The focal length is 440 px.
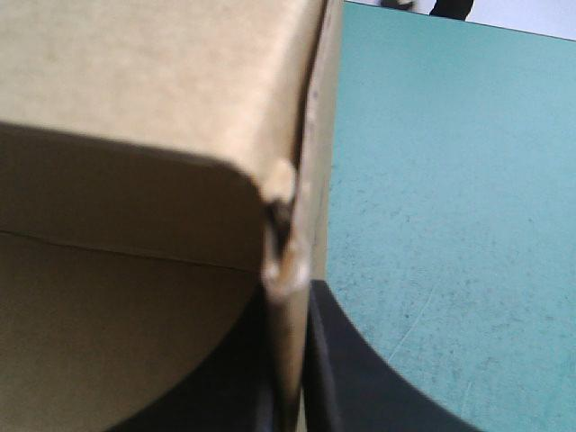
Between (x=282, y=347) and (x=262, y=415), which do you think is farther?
(x=282, y=347)

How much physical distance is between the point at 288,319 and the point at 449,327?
0.710ft

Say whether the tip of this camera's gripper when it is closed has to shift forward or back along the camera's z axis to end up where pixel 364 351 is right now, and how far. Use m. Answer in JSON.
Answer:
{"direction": "back", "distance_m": 0.038}

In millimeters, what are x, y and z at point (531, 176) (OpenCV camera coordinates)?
(182, -14, 333)

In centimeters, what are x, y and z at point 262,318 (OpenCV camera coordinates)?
(-0.5, 2.6, 9.5)

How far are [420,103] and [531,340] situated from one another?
19.8cm

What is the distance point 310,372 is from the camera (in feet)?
0.298

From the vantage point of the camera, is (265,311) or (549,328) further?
(549,328)

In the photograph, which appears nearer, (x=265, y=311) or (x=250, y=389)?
(x=250, y=389)

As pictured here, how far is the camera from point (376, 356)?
3.26 inches

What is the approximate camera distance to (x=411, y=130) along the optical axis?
14.08 inches

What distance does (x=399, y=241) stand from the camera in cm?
30.5

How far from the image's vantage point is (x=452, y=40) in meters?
0.414

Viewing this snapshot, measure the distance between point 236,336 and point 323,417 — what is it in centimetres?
2.7

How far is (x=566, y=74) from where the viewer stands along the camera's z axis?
0.392m

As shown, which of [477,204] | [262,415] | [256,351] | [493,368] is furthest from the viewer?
[477,204]

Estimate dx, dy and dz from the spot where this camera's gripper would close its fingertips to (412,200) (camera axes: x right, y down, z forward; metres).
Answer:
(0.090, -0.028, 0.200)

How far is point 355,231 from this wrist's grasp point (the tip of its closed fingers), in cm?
19.2

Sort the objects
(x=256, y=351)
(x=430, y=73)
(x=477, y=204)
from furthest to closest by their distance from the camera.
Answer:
(x=430, y=73)
(x=477, y=204)
(x=256, y=351)

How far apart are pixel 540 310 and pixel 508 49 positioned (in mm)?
246

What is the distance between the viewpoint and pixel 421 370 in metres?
0.260

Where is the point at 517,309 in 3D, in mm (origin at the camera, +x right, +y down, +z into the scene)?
(144, 71, 279)

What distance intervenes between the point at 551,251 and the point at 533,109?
13.1 cm

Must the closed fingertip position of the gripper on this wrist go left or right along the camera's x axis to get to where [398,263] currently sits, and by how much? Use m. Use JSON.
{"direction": "right", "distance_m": 0.073}

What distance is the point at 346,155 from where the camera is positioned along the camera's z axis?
345mm

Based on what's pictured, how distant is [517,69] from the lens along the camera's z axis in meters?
0.394

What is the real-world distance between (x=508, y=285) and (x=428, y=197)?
0.254 ft
